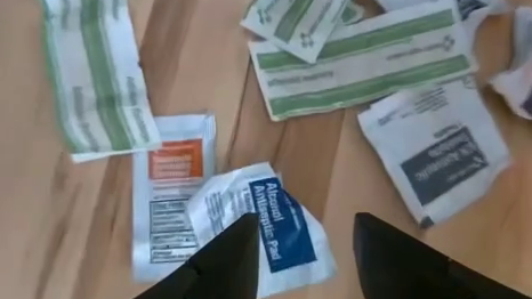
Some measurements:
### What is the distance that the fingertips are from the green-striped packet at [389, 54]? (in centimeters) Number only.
8.7

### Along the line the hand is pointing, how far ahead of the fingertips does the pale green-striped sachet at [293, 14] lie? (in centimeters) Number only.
7.1

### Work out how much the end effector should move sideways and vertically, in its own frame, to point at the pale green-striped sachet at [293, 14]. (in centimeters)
left 0.3; up 6.0

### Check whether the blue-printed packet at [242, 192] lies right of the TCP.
Nope

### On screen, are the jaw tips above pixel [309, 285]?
Yep

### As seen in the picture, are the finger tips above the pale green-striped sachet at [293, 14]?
Nope

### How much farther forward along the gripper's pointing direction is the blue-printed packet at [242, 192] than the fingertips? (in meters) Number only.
0.034

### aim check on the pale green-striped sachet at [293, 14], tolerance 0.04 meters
Nope

